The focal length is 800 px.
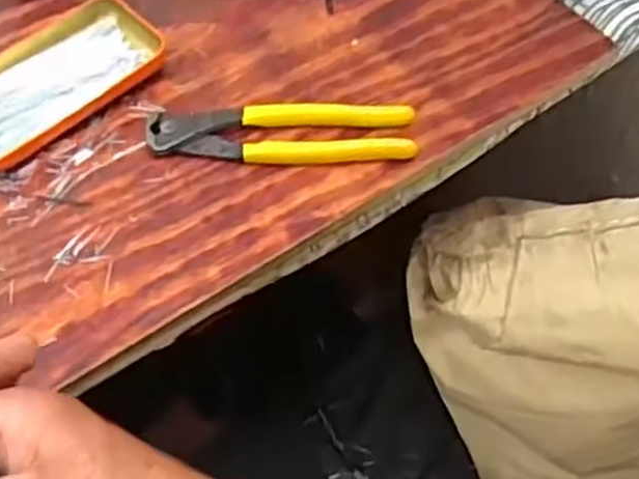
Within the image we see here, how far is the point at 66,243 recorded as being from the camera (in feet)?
1.533

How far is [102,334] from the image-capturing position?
1.429ft

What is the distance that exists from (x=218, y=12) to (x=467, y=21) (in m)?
0.180

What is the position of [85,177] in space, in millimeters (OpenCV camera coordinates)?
(-147, -39, 494)

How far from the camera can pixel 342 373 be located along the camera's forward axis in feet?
3.845

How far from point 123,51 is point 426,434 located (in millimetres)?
863

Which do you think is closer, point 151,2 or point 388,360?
point 151,2

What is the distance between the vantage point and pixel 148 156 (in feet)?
1.649

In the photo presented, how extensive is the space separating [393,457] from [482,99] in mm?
802

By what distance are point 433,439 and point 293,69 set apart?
2.698 ft

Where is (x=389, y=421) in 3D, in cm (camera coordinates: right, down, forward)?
(10.6, 27.6, 121.4)

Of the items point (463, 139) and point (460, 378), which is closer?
point (463, 139)

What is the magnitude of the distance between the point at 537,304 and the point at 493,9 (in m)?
0.255

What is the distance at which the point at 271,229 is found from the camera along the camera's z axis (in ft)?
1.562

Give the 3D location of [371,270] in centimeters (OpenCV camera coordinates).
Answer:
(7.6, 4.5, 116.6)

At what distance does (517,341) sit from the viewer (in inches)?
27.92

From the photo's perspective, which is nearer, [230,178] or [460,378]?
[230,178]

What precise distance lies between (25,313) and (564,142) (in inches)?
29.39

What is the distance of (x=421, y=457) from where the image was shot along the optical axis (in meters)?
1.215

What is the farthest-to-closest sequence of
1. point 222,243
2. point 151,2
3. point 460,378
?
1. point 460,378
2. point 151,2
3. point 222,243

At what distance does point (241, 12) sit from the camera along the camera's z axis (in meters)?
0.579

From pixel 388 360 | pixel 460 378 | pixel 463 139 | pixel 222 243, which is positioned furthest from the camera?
pixel 388 360

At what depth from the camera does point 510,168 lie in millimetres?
1071
